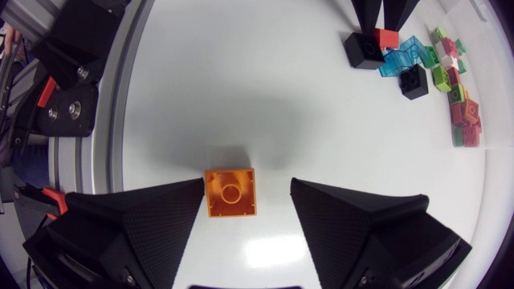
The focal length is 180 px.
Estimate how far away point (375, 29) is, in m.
0.129
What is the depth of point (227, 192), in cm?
11.4
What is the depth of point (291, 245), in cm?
13.1
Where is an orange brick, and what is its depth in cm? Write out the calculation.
Location: (230, 193)
Edge pixels: (205, 194), (254, 192)
Size in pixels = sqrt((254 - 205)^2 + (194 - 192)^2) = 49 px
True size: about 3.2 cm
Depth = focal length * true size / size in pixels = 180 * 3.2 / 49 = 11.8 cm
